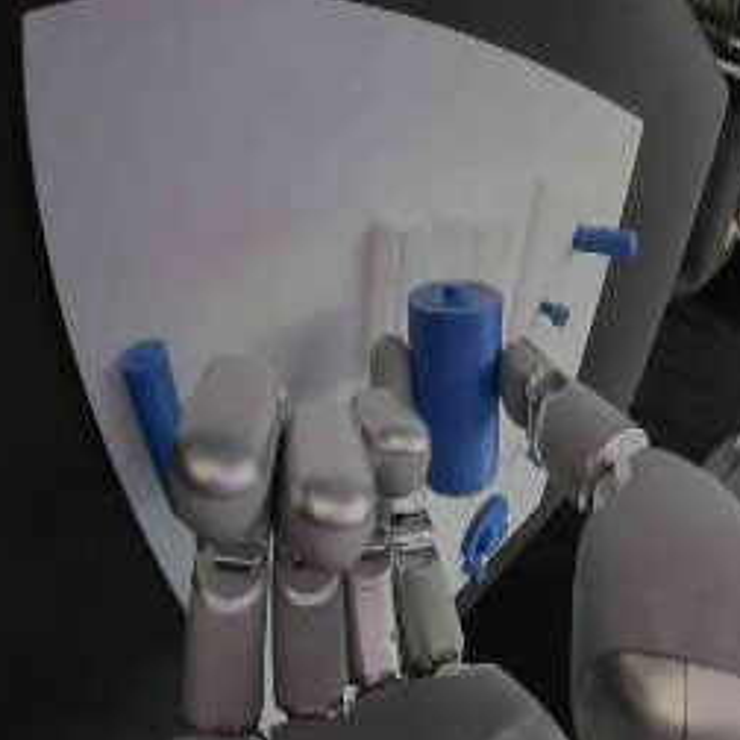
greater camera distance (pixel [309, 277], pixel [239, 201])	pixel [309, 277]
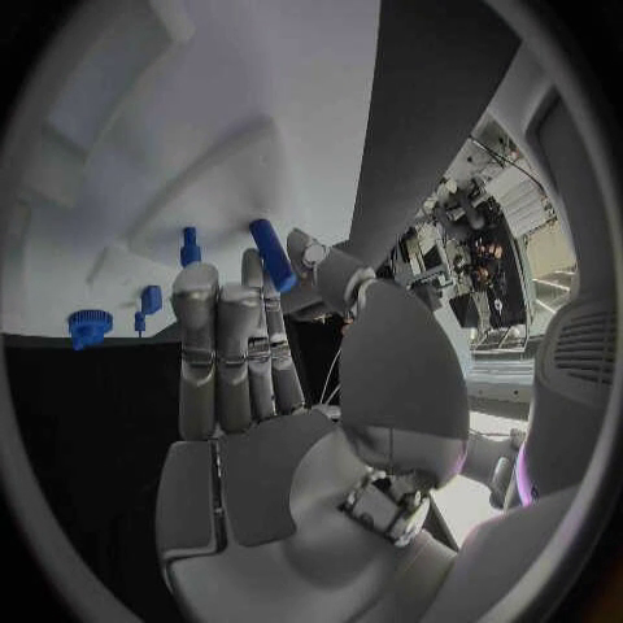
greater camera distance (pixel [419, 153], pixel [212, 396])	pixel [419, 153]
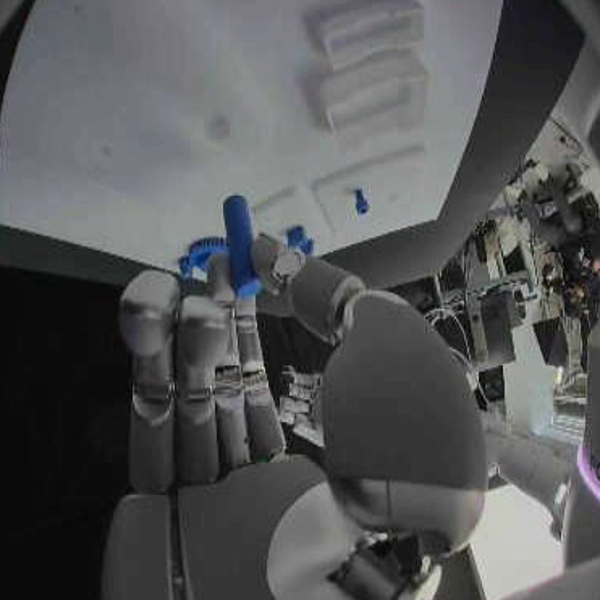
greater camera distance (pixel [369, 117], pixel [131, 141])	pixel [369, 117]
